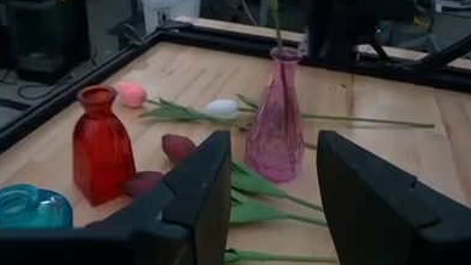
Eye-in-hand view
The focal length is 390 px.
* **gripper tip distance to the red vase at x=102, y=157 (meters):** 0.320
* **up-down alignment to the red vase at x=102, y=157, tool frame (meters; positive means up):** -0.147
